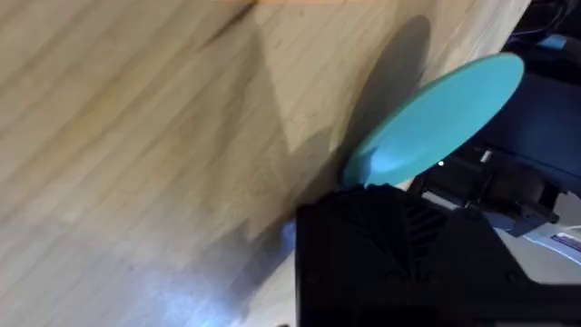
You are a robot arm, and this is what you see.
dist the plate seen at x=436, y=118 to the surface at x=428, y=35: 2 inches
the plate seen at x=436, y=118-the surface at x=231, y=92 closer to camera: the surface at x=231, y=92
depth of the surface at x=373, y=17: 5 inches
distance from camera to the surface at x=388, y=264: 5 inches
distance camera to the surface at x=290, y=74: 4 inches
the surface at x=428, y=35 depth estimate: 8 inches
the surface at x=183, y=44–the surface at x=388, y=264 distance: 4 inches
